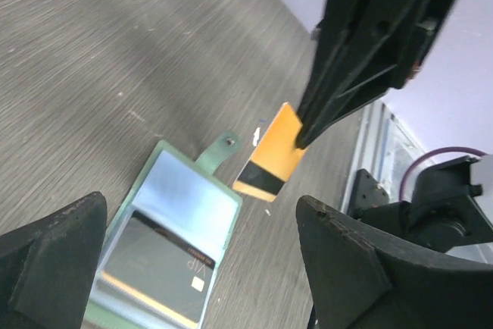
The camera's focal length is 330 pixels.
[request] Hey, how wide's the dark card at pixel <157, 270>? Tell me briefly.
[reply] 0.058 m or so.
